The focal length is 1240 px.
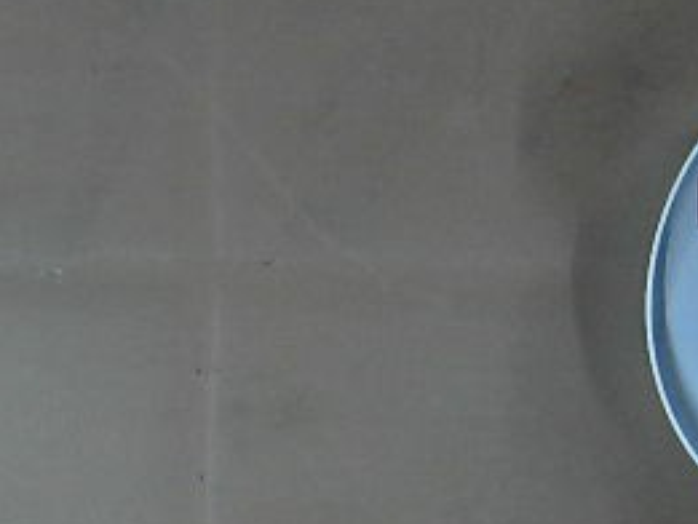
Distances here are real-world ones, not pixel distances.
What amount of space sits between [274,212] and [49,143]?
7.9 centimetres

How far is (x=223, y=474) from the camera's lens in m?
0.432

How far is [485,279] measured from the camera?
0.442 metres

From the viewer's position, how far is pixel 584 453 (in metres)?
0.452

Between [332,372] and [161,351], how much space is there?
0.198 ft

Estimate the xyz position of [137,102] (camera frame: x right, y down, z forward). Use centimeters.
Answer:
(-7.1, -5.3, 42.0)

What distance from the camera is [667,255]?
440mm

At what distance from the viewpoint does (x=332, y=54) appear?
1.410 feet

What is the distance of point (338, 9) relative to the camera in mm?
429

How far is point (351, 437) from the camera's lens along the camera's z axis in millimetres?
438

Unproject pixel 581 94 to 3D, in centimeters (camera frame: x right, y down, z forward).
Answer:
(7.7, -5.5, 44.4)

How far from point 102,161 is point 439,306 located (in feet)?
0.413

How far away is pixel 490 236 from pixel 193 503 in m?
0.138

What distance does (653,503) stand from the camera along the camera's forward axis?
1.499ft

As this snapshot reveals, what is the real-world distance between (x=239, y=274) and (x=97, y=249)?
0.049 meters

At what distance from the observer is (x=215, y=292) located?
1.403 feet

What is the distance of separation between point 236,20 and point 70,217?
0.086 m

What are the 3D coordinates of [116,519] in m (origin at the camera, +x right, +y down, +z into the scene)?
(-0.081, 0.091, 0.426)
